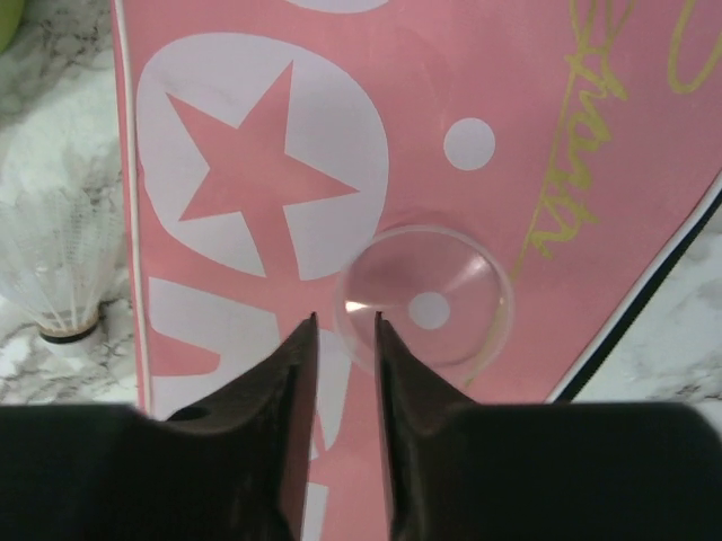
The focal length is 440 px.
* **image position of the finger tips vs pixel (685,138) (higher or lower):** lower
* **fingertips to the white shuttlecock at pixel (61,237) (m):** 0.171
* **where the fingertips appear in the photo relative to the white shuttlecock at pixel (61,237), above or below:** below
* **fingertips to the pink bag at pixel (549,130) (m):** 0.098
